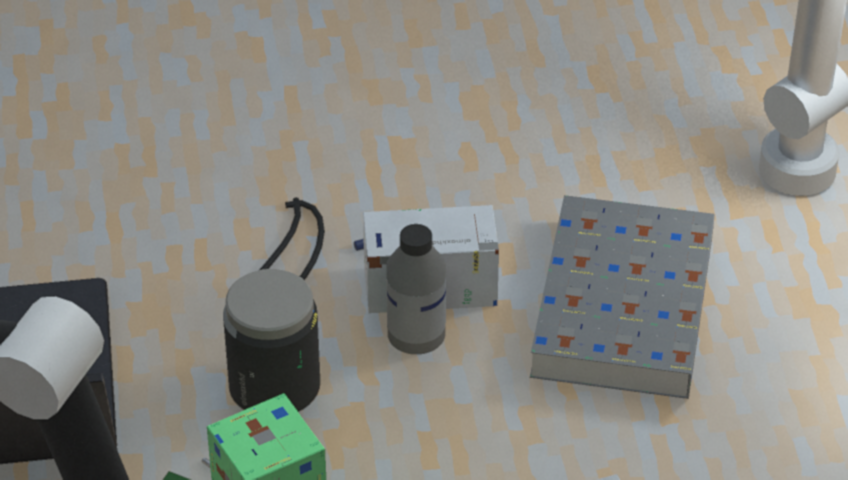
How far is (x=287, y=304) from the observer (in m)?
2.21

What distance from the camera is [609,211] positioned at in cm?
242.6

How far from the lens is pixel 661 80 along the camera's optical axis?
8.605ft

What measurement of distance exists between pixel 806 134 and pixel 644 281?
0.753ft

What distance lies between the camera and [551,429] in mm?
2266

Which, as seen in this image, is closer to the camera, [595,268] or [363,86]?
[595,268]

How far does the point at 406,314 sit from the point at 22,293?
14.85 inches

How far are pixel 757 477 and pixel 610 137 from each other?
47.3 cm

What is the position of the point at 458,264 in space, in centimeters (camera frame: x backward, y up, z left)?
(-233.6, -2.3, -3.3)

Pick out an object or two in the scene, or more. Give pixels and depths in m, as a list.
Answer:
- box (451,239): 2.338 m
- jar (271,339): 2.202 m

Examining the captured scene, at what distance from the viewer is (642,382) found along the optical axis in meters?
2.29

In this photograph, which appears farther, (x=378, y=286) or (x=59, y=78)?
(x=59, y=78)

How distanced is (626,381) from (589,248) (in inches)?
6.18

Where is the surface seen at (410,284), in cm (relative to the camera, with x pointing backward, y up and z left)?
(-227.2, -4.1, 1.2)

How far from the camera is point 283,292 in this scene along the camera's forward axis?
7.304 feet

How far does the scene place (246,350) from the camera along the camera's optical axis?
2.21 m

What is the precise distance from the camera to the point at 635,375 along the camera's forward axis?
7.503 ft

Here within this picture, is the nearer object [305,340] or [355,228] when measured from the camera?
[305,340]
